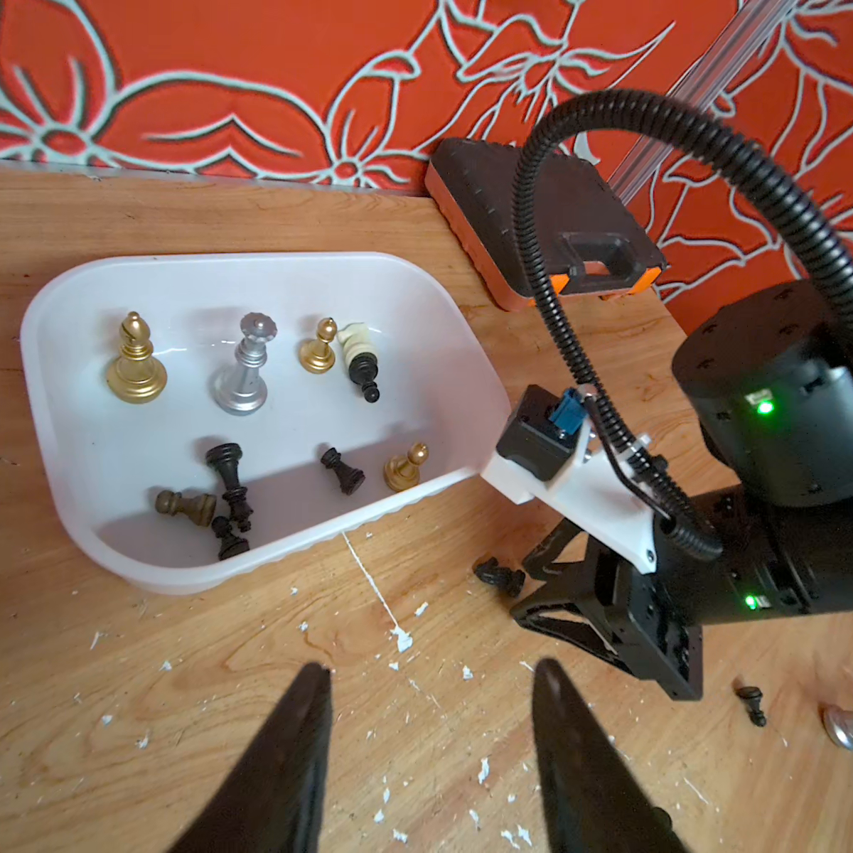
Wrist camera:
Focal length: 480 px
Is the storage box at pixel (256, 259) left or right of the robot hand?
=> Left
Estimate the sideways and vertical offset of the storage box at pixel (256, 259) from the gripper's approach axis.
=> 10.2 centimeters left and 3.6 centimeters up
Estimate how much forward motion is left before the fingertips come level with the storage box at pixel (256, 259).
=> Roughly 22.8 centimeters
